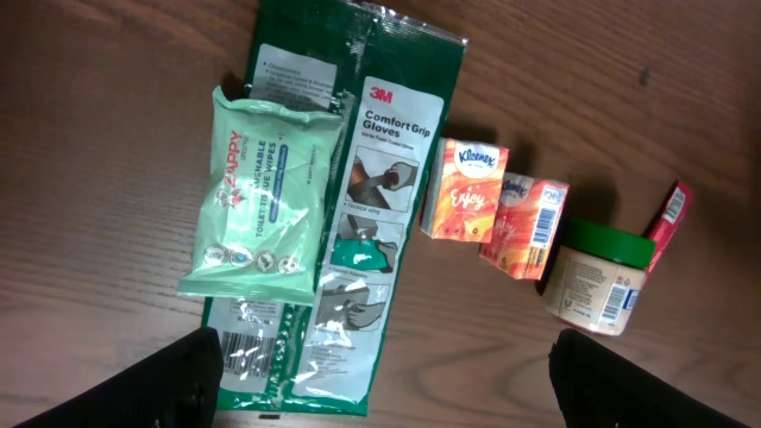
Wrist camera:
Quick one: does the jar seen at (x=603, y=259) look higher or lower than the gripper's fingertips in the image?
higher

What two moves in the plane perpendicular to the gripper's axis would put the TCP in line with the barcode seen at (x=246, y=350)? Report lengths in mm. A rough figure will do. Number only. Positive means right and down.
[-98, +135]

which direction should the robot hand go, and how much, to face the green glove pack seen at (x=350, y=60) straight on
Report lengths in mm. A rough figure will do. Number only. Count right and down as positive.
[-22, -52]

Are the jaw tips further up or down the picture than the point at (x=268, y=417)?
up

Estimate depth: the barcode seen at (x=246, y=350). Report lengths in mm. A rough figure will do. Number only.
274

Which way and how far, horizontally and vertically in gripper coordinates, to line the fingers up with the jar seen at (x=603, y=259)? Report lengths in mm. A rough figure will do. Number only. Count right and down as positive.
[+171, +91]

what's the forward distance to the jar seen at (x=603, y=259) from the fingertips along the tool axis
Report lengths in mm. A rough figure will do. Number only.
183

